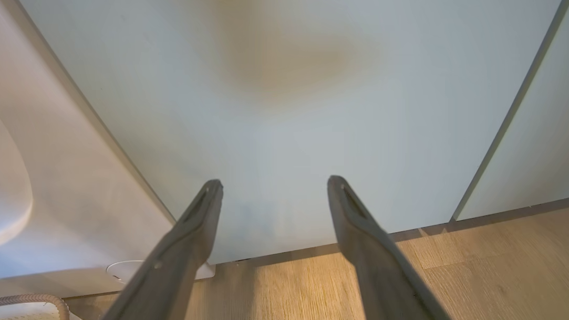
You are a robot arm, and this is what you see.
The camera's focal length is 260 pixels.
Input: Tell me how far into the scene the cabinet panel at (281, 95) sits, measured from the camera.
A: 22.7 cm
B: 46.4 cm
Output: A
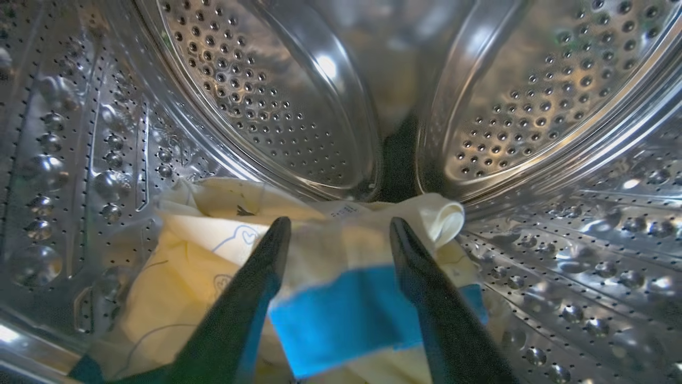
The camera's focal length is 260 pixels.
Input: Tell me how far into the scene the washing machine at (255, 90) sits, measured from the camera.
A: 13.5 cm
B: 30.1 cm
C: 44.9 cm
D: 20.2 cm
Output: B
